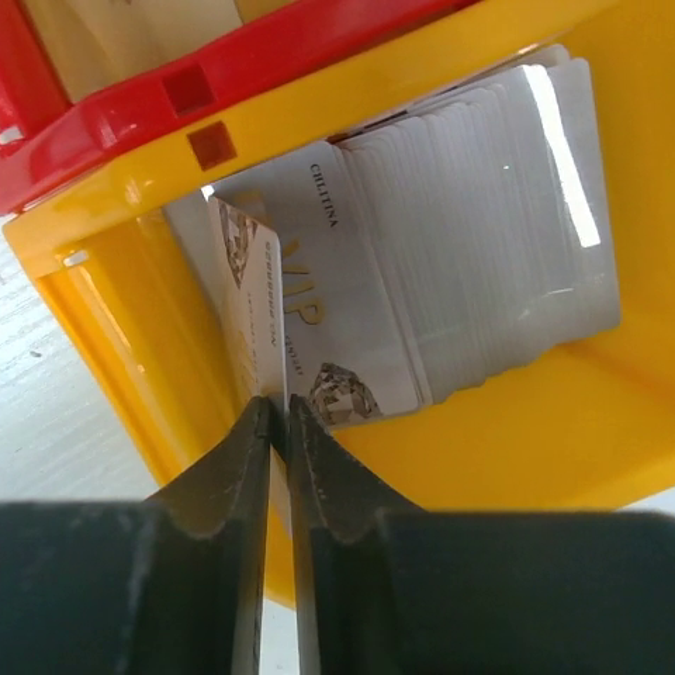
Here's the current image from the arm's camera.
Robot, is the yellow bin seen at (622, 415) under 5.8 centimeters from your finger tips? Reply YES or NO. -> NO.
